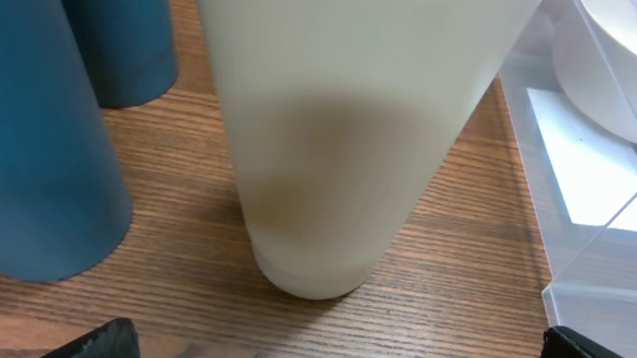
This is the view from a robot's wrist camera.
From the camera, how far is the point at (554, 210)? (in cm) About 23.2 centimetres.
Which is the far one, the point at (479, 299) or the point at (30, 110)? The point at (479, 299) is the farther one.
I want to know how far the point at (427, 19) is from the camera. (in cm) The depth is 7.3 centimetres.
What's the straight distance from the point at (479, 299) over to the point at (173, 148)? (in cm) Around 19.7 centimetres, point to point.
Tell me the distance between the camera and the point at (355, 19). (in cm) Roughly 7.4 centimetres from the viewpoint.
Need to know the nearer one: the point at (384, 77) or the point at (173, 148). Closer: the point at (384, 77)
